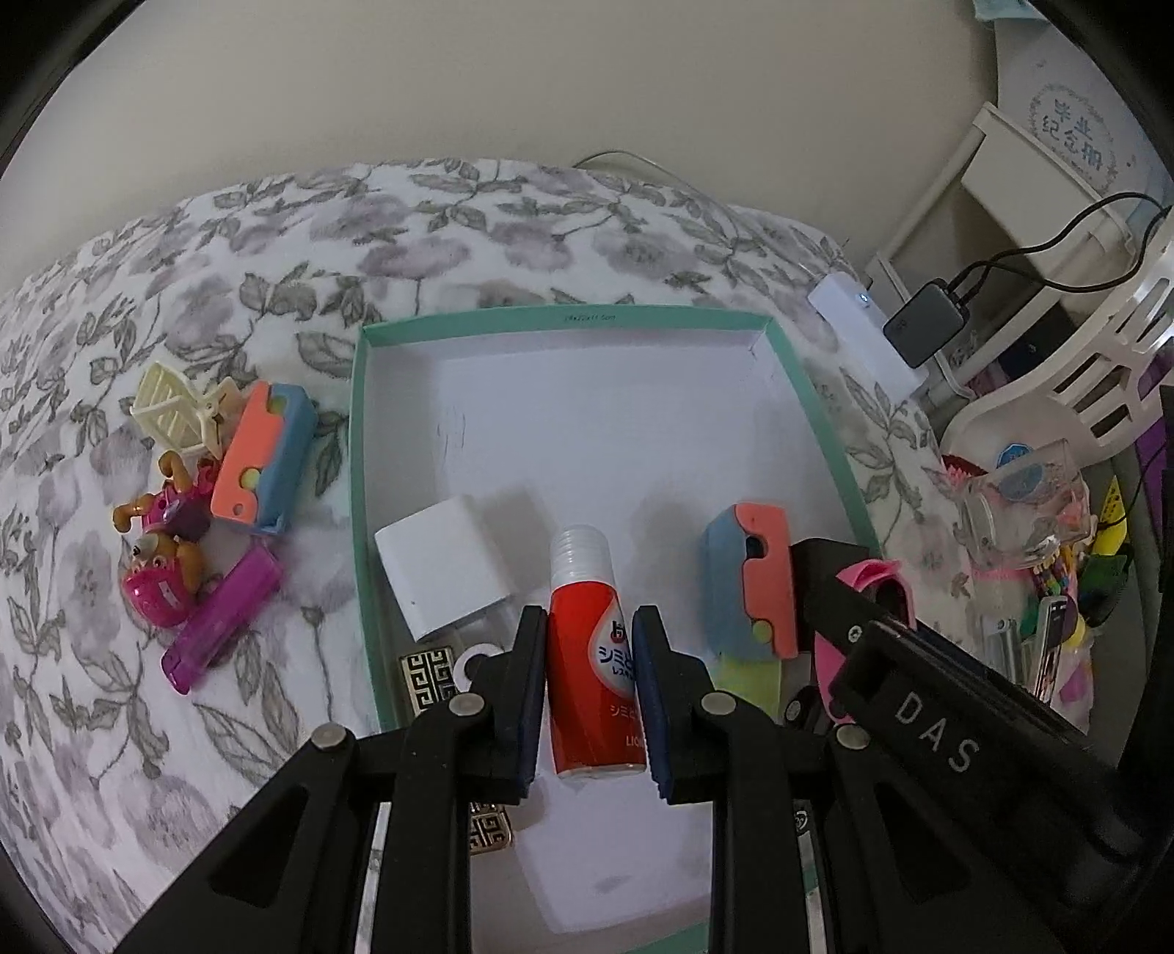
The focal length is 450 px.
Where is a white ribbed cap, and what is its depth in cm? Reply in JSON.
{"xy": [580, 558], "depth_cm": 13.0}
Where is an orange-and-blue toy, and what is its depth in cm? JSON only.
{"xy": [263, 465], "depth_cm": 15.9}
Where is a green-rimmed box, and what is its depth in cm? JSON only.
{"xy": [706, 359], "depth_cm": 25.3}
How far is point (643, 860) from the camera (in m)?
0.146
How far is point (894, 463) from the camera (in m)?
0.267
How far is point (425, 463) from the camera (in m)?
0.194
